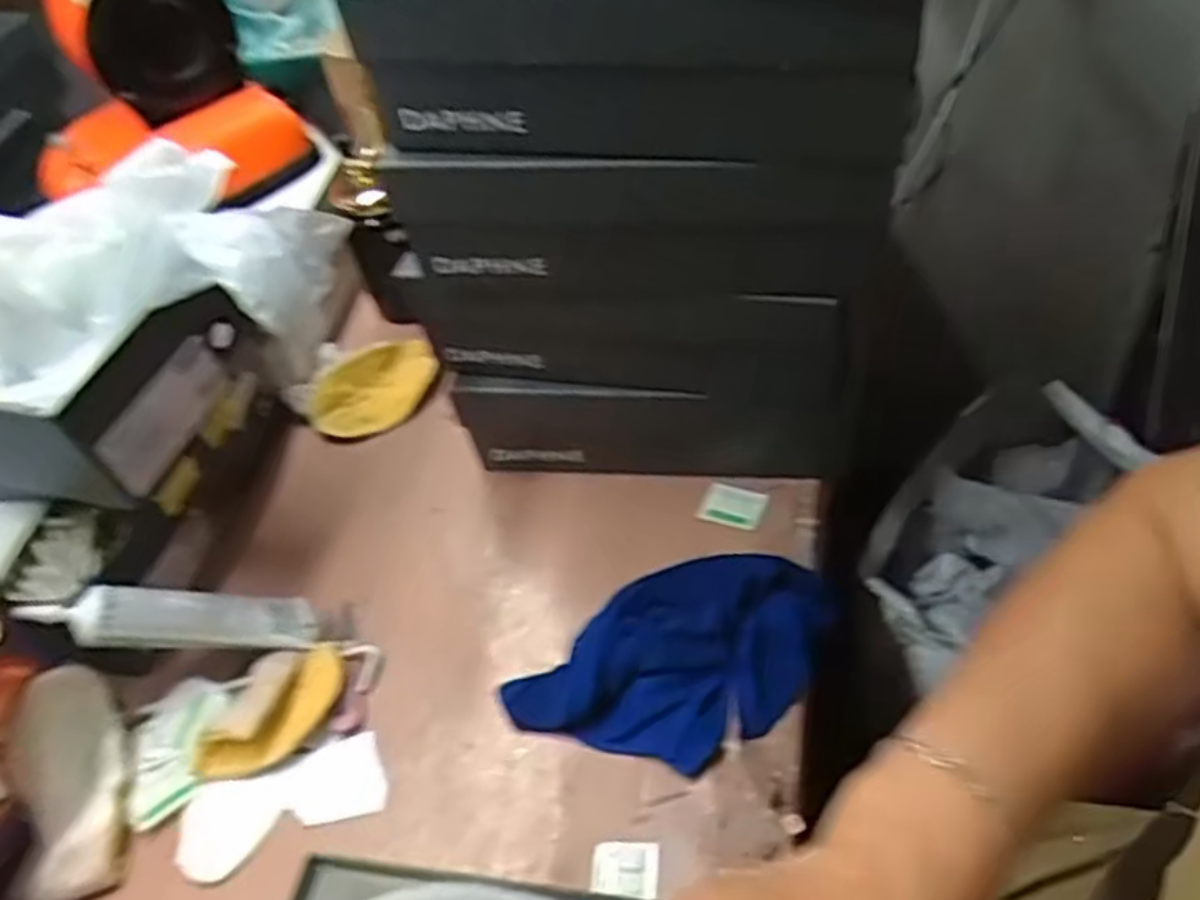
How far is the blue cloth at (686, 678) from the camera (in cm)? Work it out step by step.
Opposite edges: (587, 747), (809, 569)
Actual size ≈ 18.9 cm
Apparent size = sqrt((809 - 587)^2 + (747 - 569)^2) = 285 px
Focal length ≈ 920 px
Depth = focal length * actual size / apparent size = 920 * 18.9 / 285 = 61.0 cm
